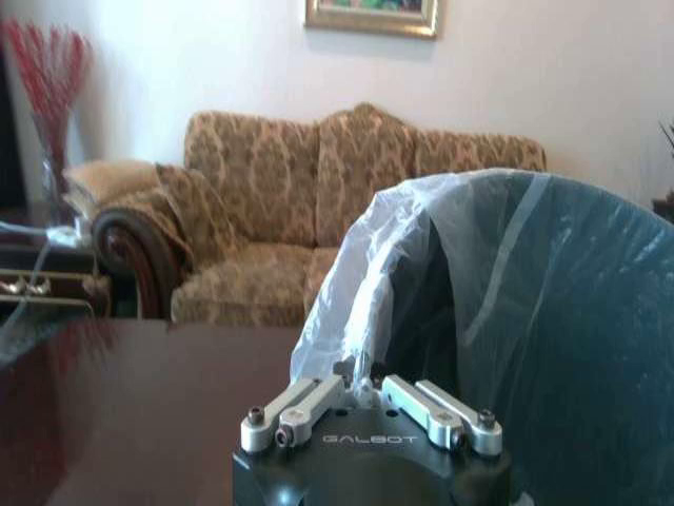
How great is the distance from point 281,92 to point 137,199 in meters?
1.047

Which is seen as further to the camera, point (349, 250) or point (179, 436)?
point (179, 436)

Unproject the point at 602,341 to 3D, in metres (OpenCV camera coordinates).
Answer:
(0.185, 0.045, 0.240)

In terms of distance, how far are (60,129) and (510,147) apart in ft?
8.596

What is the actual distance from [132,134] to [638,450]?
8.440 ft

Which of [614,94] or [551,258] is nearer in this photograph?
[551,258]

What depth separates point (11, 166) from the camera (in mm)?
2129

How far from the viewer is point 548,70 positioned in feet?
6.981

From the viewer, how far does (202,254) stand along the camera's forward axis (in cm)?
150.3

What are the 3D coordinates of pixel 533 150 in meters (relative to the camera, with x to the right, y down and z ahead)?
(1.080, -0.447, 1.920)

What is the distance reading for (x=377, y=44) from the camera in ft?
6.911

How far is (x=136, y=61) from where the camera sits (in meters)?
2.095

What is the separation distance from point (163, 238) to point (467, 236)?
1413mm

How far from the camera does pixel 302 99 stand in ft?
7.048

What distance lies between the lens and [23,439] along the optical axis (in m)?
0.592

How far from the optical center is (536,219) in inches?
9.66

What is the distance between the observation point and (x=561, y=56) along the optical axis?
83.28 inches

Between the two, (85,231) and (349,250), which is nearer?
(349,250)

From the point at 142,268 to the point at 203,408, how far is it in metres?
0.873

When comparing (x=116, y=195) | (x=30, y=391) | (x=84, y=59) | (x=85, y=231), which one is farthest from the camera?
(x=84, y=59)

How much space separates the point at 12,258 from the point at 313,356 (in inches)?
71.97

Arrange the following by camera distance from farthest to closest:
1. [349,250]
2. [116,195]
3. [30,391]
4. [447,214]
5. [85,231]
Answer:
1. [116,195]
2. [85,231]
3. [30,391]
4. [349,250]
5. [447,214]

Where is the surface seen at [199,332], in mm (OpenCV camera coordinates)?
(-402, 162, 958)
